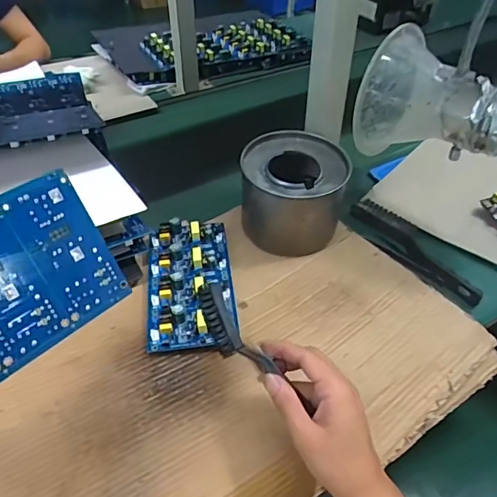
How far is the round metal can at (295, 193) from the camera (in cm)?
63.0
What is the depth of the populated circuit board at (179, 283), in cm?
57.0
